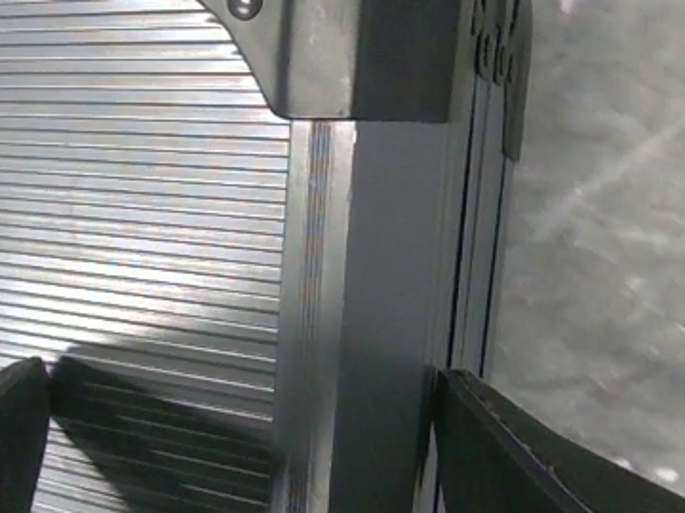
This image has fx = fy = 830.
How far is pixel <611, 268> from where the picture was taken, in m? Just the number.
0.209

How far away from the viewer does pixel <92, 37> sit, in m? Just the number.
0.131

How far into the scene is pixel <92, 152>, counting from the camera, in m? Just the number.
0.134

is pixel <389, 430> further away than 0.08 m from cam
yes

